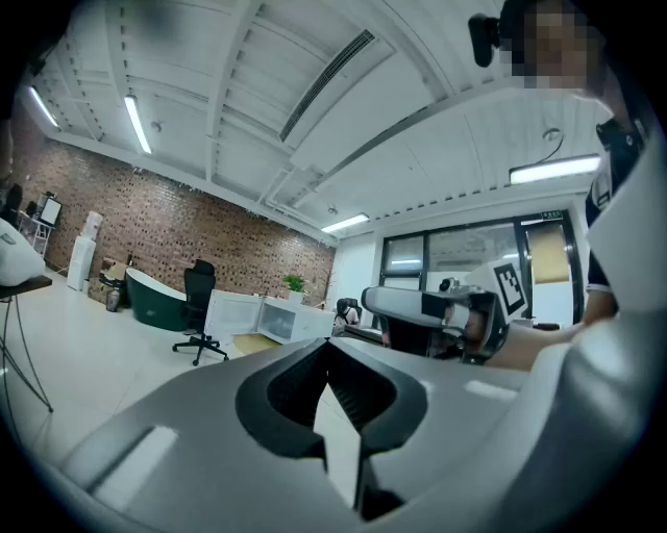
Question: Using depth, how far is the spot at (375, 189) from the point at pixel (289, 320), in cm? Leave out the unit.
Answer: 242

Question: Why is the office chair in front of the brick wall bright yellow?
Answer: It is not yellow; it is black.

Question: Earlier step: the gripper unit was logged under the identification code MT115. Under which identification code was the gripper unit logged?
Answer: MT115.

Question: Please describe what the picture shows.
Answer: A wide-angle view from a gripper shows a bright room with a brick wall, a white ceiling with lights, office furniture, and a person on the right beside a device bearing a black-and-white marker.

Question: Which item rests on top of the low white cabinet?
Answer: A green potted plant.

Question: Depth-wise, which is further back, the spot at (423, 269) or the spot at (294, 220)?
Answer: spot at (294, 220)

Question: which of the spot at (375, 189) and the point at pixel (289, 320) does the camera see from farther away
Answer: spot at (375, 189)

